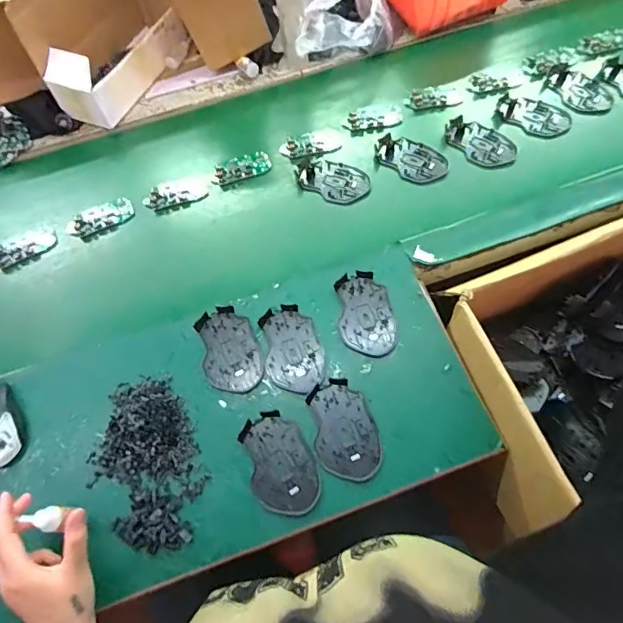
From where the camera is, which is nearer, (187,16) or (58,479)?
(58,479)

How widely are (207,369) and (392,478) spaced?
0.846 ft

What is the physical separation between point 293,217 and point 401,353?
10.73 inches

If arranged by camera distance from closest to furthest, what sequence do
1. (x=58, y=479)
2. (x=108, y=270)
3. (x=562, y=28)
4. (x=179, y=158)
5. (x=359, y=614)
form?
(x=359, y=614) < (x=58, y=479) < (x=108, y=270) < (x=179, y=158) < (x=562, y=28)

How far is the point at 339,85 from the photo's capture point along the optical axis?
818 millimetres

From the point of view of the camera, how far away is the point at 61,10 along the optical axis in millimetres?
727

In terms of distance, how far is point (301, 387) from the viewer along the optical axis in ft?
1.799

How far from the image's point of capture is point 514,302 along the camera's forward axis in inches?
24.87

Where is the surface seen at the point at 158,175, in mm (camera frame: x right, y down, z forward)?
(-256, -227, 742)

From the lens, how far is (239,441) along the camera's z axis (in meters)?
0.520

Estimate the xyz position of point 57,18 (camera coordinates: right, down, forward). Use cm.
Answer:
(-41.8, -48.1, 72.9)

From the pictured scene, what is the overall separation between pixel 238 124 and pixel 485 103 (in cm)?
42.5

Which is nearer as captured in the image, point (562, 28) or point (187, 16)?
point (187, 16)

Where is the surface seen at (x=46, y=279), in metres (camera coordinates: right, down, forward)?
(-0.397, -0.048, 0.666)

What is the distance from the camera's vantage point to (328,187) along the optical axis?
69.5cm

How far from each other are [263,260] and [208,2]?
1.435 ft

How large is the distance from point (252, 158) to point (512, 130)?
0.426 m

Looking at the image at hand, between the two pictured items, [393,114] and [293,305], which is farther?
[393,114]

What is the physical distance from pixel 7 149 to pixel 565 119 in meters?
0.939

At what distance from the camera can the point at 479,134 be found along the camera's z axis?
0.721 m

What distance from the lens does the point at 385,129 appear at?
74.2 centimetres

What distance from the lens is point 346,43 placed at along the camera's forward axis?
30.13 inches

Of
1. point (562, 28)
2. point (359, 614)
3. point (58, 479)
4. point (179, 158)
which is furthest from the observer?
point (562, 28)
